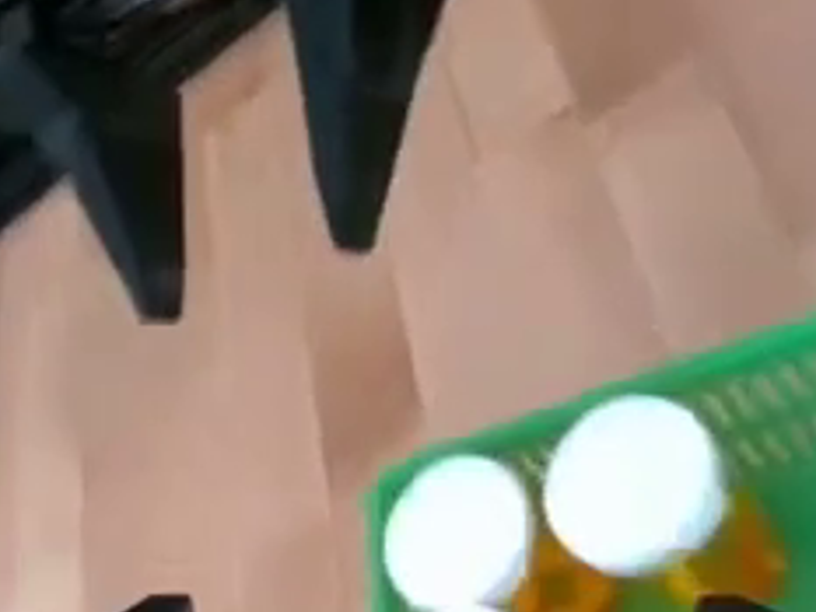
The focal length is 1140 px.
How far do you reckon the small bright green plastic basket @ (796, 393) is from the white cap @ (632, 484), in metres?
0.058 m.
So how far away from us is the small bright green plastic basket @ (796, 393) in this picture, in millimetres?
299 mm.
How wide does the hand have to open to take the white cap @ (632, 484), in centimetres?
4.4 cm.
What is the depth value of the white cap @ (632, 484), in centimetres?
28.1 cm.
